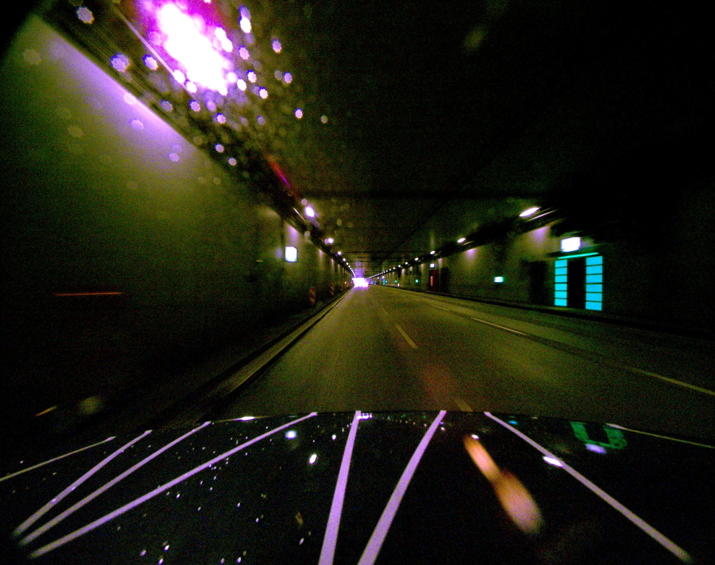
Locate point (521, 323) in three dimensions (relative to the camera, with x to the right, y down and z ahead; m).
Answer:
(5.63, 1.33, 8.70)

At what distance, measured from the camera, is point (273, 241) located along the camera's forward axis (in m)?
9.42

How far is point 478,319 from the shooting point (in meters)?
10.1

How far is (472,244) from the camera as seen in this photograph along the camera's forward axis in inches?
813

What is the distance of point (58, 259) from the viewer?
273 cm

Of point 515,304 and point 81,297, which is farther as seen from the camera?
point 515,304

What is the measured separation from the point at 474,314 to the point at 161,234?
36.7 feet

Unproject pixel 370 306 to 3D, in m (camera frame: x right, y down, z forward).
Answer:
(0.73, 1.40, 16.31)

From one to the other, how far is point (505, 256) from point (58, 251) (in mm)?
18496

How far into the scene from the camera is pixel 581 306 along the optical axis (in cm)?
1109

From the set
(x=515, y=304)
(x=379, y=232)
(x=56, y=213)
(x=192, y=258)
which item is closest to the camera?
(x=56, y=213)

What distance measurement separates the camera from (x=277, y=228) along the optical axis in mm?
9771

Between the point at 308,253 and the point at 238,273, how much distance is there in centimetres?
908

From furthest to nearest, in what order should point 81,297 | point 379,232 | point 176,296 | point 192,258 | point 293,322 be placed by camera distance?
point 379,232
point 293,322
point 192,258
point 176,296
point 81,297

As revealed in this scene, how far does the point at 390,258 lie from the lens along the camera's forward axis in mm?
39119

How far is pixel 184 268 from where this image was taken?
470 cm

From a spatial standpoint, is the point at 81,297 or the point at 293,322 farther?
the point at 293,322

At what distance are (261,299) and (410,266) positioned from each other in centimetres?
4140

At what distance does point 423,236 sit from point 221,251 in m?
16.7

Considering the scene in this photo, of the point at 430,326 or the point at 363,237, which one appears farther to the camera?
the point at 363,237

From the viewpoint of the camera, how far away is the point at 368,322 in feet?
33.9

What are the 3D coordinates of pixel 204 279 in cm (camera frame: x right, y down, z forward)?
(-322, -12, 526)

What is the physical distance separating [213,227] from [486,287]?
1825 cm
